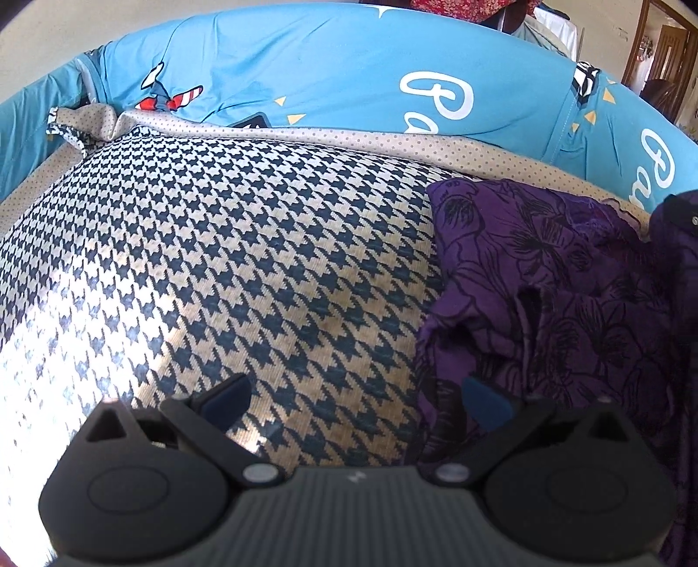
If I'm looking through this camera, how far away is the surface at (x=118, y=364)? 179 mm
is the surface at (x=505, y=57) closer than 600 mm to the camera yes
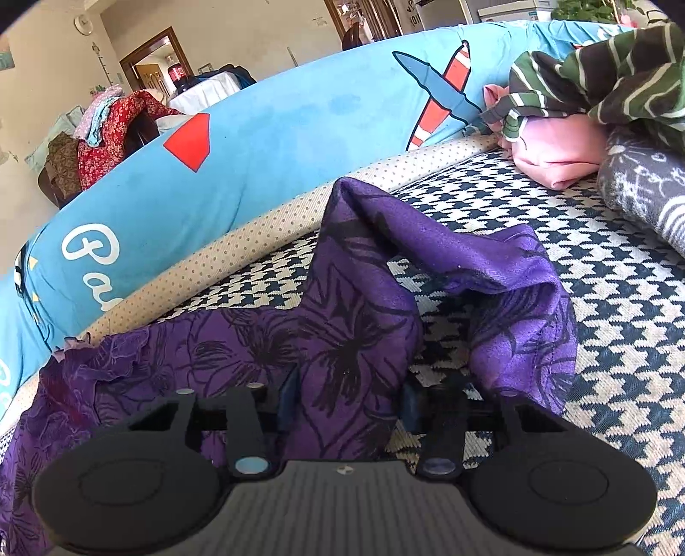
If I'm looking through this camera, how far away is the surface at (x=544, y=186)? 241 mm
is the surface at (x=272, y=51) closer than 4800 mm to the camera yes
